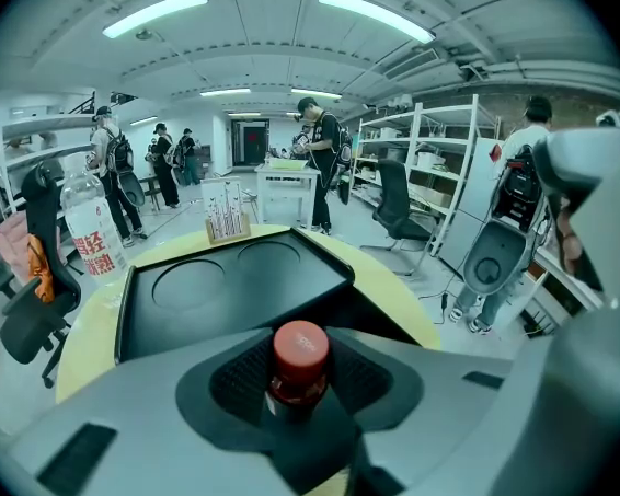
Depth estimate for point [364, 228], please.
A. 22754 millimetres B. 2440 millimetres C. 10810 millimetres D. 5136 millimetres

B. 2440 millimetres

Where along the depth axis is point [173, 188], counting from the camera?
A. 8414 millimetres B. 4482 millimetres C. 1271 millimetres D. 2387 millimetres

D. 2387 millimetres

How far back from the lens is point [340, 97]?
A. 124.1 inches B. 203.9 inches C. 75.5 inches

A. 124.1 inches

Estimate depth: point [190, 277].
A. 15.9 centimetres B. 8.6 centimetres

A. 15.9 centimetres

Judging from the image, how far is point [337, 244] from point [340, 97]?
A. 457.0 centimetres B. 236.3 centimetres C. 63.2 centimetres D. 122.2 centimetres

A. 457.0 centimetres

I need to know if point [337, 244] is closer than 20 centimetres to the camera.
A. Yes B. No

B. No

